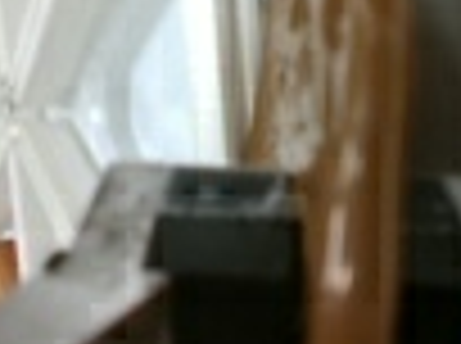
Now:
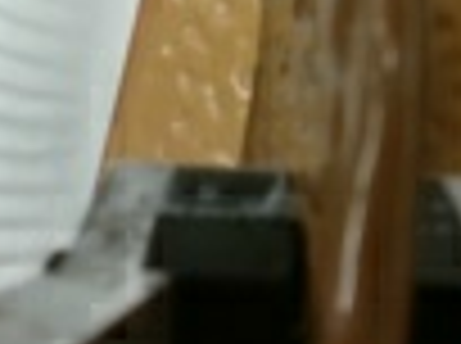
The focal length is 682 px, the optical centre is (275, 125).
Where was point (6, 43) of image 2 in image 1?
out of view
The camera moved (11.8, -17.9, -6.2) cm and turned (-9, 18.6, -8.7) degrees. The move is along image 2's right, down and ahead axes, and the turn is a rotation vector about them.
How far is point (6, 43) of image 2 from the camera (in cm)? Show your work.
Same point in image 1: out of view, so can't triangulate
Depth ≈ 15.3 cm
